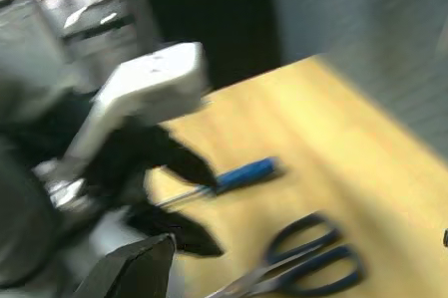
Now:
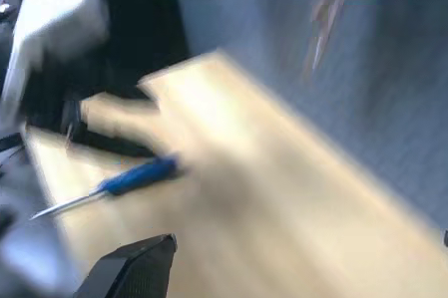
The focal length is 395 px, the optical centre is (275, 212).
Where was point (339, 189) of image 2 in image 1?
[444, 200]
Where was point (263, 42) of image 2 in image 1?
[366, 46]
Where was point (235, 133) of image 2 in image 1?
[333, 137]
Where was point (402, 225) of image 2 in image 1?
out of view
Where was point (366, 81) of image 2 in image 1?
out of view
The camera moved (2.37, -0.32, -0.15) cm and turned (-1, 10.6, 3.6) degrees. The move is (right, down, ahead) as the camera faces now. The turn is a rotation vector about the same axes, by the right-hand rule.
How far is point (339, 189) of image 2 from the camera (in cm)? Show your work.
In image 1: (444, 200)
Lens distortion: small
Without the rotation = (444, 200) rotated by (1, -10.6, -3.6) degrees = (362, 186)
Parallax in x = 362 − 339 = 23 px
Pixels from centre = 362 − 275 = 87 px
Depth = (focal length × move right − pixels from centre × move ahead) ÷ parallax = (395 × 2.37 − 87 × (-0.15)) ÷ 23 = (936.15 − (-13.05)) ÷ 23 = 949.2 ÷ 23 = 41.3 cm
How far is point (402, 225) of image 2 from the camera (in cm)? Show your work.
In image 1: out of view, so can't triangulate
Depth by eye ≈ 36.6 cm
